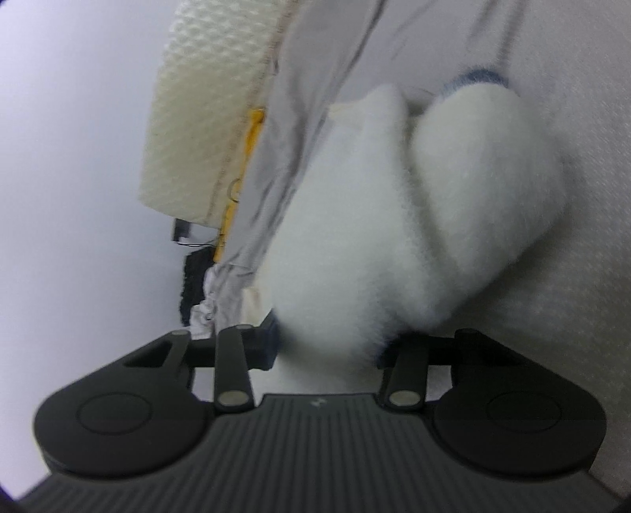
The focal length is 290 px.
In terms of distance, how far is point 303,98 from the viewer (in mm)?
581

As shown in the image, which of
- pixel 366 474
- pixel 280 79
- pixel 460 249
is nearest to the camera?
pixel 366 474

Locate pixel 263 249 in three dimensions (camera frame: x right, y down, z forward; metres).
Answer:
(-0.152, 0.017, 0.710)

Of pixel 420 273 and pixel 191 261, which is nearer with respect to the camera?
pixel 420 273

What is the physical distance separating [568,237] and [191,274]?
1501mm

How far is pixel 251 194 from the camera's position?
719mm

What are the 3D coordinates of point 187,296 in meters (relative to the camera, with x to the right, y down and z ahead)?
(-0.684, 0.271, 1.313)

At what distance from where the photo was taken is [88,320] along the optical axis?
1076mm

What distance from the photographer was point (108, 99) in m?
0.815

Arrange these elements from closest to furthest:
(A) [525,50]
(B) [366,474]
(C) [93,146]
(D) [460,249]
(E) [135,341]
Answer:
(B) [366,474] < (D) [460,249] < (A) [525,50] < (C) [93,146] < (E) [135,341]

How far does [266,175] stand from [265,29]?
0.492m

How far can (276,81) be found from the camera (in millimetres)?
590

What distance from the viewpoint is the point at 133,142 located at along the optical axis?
96.0 centimetres

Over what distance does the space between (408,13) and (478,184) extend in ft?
1.261

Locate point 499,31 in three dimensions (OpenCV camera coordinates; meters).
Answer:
(0.137, -0.166, 0.150)

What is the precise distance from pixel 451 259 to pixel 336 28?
58.3cm

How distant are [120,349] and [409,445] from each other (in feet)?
5.292

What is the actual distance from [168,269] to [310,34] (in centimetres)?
140.8

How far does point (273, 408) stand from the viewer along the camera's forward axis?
52mm

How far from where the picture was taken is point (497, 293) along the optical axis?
13.9 centimetres

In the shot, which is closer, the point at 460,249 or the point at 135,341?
the point at 460,249

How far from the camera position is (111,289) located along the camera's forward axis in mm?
1323

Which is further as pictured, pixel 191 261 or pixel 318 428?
pixel 191 261
